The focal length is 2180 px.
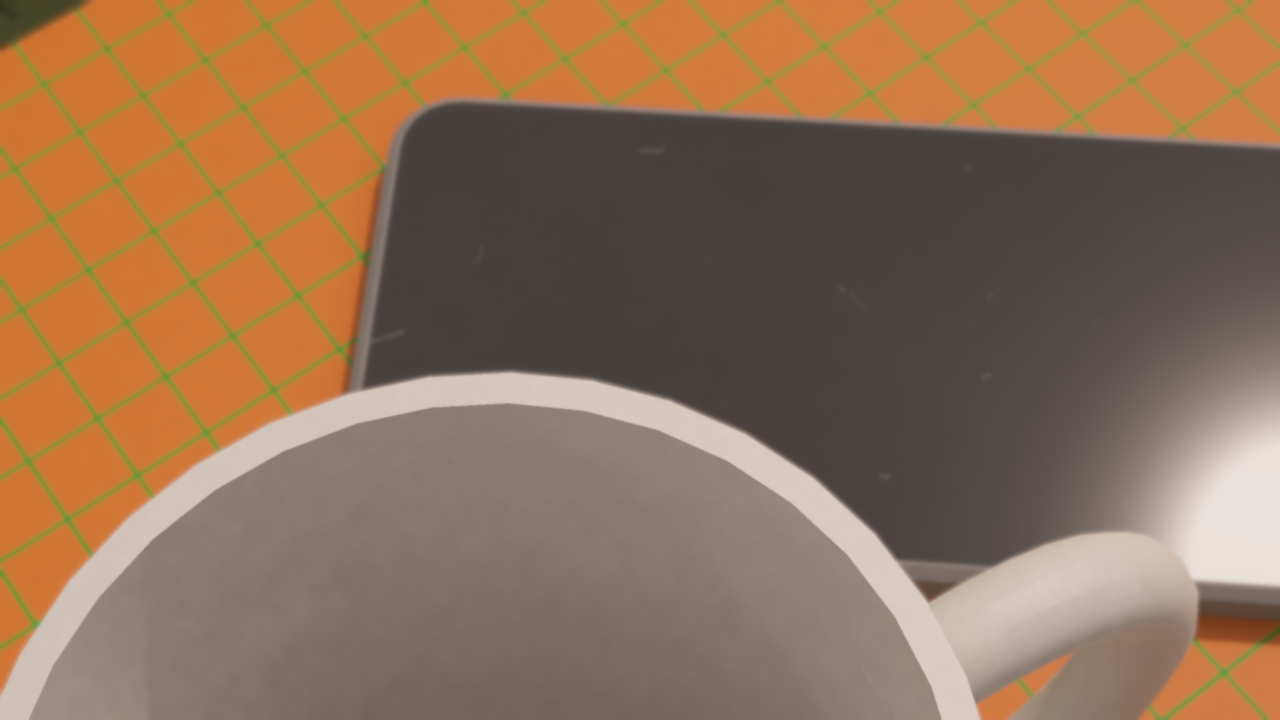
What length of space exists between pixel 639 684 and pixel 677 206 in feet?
0.290

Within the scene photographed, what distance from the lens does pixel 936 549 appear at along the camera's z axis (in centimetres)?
28.5

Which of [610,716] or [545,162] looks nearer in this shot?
[610,716]

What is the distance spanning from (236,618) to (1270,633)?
147 mm

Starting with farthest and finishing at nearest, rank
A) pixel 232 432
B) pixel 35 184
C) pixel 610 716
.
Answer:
pixel 35 184 → pixel 232 432 → pixel 610 716

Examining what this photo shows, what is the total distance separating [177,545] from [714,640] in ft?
0.200

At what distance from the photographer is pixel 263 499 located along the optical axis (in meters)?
0.192

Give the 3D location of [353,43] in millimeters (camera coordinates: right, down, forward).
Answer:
(-44, -49, 337)

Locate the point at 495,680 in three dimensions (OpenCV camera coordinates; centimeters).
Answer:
(-1.6, 3.7, 24.9)

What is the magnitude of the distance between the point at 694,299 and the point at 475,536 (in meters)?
0.097

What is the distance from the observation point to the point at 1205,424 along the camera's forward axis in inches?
11.56

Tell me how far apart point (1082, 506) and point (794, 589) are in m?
0.100

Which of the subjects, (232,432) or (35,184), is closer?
(232,432)

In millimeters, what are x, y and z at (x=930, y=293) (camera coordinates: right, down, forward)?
(40, -9, 304)

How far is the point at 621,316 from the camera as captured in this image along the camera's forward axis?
0.994ft

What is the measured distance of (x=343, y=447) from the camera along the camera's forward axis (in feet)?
0.629

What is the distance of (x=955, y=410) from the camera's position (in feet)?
0.969

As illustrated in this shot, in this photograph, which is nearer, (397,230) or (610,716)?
(610,716)

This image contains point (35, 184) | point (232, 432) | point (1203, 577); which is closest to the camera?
point (1203, 577)

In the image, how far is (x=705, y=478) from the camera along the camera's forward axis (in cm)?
19.2

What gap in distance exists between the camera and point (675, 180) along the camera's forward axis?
1.029 ft

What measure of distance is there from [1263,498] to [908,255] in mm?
59

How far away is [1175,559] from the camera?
208 millimetres
